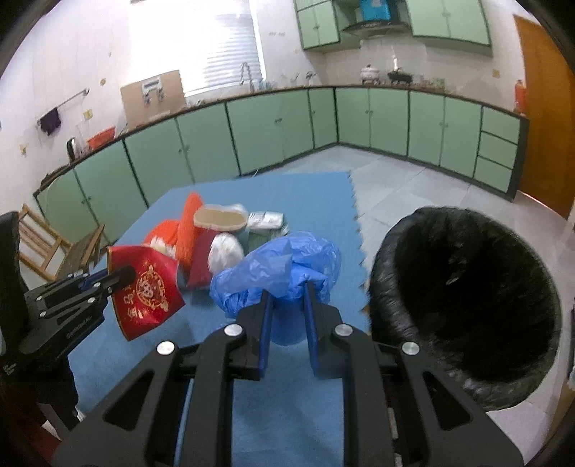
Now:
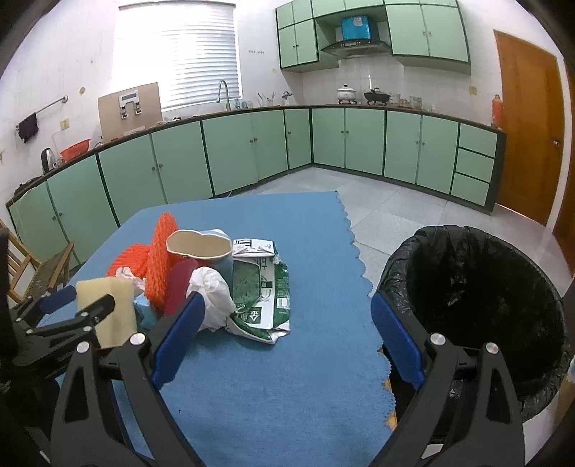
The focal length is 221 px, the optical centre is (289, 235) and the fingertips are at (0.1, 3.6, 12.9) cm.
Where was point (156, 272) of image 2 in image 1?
[185, 241]
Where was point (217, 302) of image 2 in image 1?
[231, 261]
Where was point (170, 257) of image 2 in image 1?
[196, 228]
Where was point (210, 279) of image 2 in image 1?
[227, 244]
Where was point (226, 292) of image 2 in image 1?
[240, 253]
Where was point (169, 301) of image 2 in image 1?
[194, 263]
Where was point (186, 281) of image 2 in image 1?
[209, 247]
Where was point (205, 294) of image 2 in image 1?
[223, 255]
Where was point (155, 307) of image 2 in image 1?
[183, 269]
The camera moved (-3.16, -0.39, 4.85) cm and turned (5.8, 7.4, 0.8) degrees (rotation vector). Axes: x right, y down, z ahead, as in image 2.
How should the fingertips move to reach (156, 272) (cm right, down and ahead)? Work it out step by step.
Match in image 1: (185, 241)
Lens distortion: too large to triangulate
Depth ≈ 20.1 cm
Right of the camera ≈ -14.0 cm
Down from the camera ≈ 3.9 cm
From the fingertips = (right, down, depth) − fingertips = (-14.0, 3.9, 20.1) − (0.1, 3.6, 12.9) = (-14.1, 0.3, 7.2) cm
Between the fingers? no
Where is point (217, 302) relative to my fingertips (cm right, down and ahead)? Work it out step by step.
Match in image 1: (231, 261)
Lens distortion: too large to triangulate
Depth ≈ 17.8 cm
Right of the camera ≈ -6.2 cm
Down from the camera ≈ 5.8 cm
From the fingertips = (right, down, depth) − fingertips = (-6.2, 5.8, 17.8) − (0.1, 3.6, 12.9) = (-6.3, 2.2, 4.9) cm
Between the fingers? no
